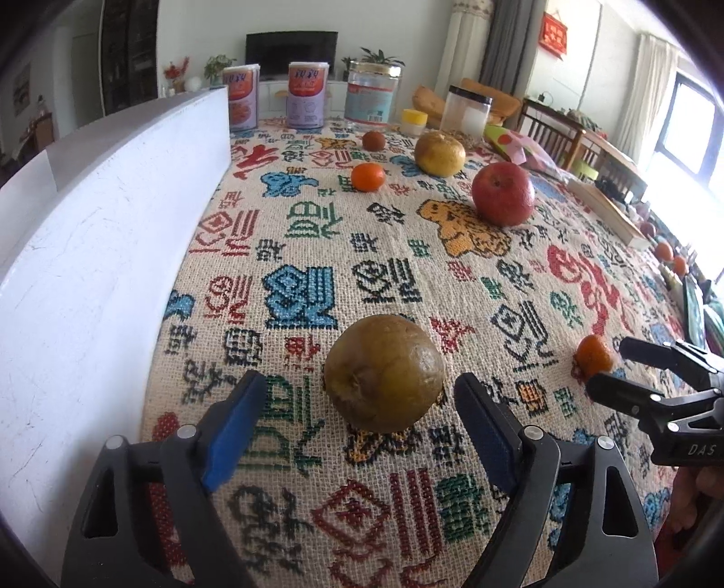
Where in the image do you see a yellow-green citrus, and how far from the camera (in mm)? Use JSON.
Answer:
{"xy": [440, 153], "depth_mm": 286}

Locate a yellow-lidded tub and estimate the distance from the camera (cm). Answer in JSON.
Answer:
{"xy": [414, 121], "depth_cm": 41.9}

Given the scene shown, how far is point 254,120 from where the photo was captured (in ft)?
1.26

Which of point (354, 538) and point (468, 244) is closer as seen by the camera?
point (354, 538)

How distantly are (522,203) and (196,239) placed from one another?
28.6 centimetres

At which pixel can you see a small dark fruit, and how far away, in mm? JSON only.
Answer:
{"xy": [373, 140], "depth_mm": 337}

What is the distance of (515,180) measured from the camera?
0.703 feet

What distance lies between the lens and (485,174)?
0.24m

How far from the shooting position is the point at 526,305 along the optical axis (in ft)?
0.61

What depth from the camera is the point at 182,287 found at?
158mm

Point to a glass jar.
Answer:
(372, 92)

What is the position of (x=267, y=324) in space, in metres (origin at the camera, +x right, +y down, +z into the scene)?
(-0.051, 0.014, 0.150)

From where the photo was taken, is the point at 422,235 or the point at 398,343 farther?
the point at 422,235

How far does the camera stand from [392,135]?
42.8 cm

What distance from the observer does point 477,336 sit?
0.16 m

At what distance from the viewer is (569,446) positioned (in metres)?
0.06

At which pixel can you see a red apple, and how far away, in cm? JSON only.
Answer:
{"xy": [503, 194], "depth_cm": 22.2}

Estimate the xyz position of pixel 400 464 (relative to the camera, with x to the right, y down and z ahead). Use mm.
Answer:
(19, 74, 109)

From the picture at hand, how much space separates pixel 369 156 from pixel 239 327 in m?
0.28

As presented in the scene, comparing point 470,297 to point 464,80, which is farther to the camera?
point 464,80

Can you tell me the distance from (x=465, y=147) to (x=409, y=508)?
0.54 m

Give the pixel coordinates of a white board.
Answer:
[104, 253]

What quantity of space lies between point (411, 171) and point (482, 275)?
0.602 ft
